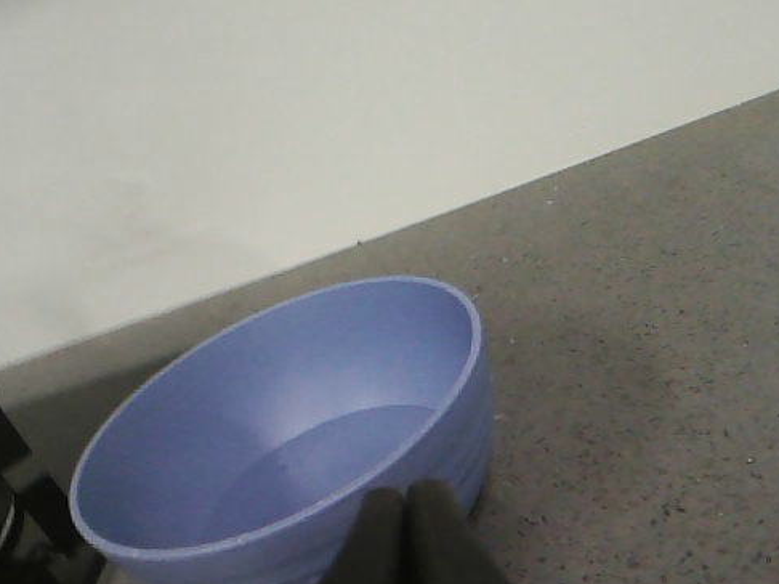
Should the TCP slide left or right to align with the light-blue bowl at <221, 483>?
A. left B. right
A

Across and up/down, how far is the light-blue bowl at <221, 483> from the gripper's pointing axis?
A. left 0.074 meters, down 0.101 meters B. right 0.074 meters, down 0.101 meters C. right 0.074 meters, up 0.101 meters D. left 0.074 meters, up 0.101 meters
A

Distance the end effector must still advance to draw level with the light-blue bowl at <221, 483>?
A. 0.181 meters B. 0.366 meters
A

